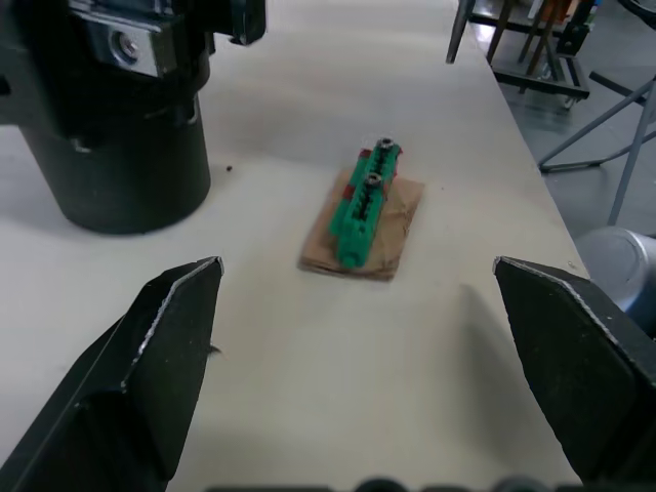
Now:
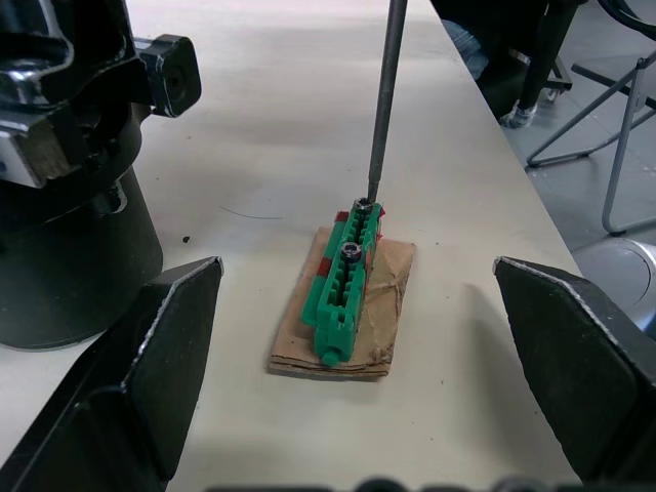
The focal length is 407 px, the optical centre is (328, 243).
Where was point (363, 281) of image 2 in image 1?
[380, 204]
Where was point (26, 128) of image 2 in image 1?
[159, 30]
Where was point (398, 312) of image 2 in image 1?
[405, 233]
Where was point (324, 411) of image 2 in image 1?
[342, 297]
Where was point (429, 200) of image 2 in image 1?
[439, 157]
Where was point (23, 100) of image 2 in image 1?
[157, 9]
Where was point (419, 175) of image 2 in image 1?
[432, 137]
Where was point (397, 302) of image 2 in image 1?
[405, 226]
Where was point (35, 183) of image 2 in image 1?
[157, 74]
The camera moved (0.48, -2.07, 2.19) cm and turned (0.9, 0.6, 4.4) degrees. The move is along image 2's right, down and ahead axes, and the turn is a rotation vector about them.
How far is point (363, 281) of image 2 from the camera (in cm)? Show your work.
Match in image 1: (380, 204)
Lens distortion: small
With the camera's turn undone = (380, 204) rotated by (-0.9, -0.6, -4.4) degrees = (373, 207)
Disparity in y = 207 - 281 = -74 px
Pixels from centre = 207 - 243 = -36 px
Depth = (focal length * move down - pixels from centre * move ahead) / disparity = (407 * (-2.07) - (-36) * 2.19) / (-74) = (-842.49 - (-78.84)) / (-74) = -763.65 / (-74) = 10.3 cm
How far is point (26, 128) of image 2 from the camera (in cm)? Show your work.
Match in image 1: (159, 30)
Lens distortion: small
With the camera's turn undone = (159, 30) rotated by (-0.9, -0.6, -4.4) degrees = (140, 51)
Disparity in x = 140 - 26 = 114 px
Pixels from centre = 140 - 328 = -188 px
Depth = (focal length * move right - pixels from centre * move ahead) / disparity = (407 * 0.48 - (-188) * 2.19) / 114 = (195.36 - (-411.72)) / 114 = 607.08 / 114 = 5.3 cm
